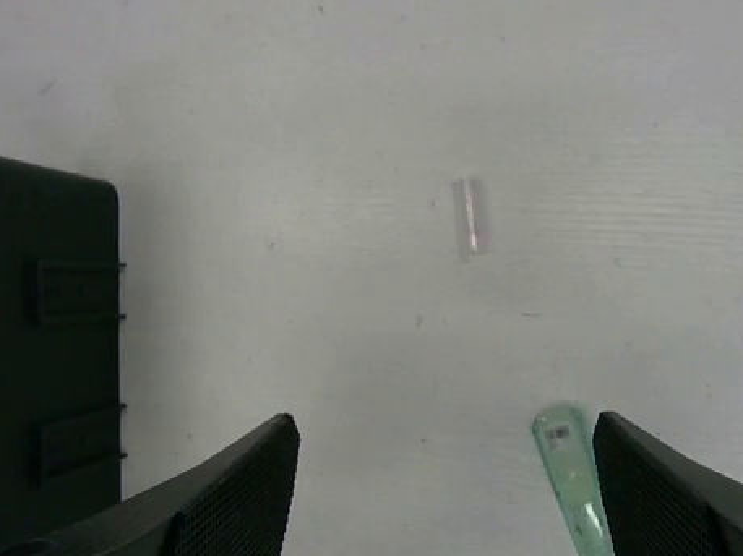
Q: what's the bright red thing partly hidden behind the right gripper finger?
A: it's green, not red
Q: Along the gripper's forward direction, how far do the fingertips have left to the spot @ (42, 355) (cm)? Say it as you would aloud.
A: thirteen centimetres
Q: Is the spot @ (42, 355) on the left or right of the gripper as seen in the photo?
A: left
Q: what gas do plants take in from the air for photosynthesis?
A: carbon dioxide
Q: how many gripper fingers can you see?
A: two
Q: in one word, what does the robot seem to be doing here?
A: grasping
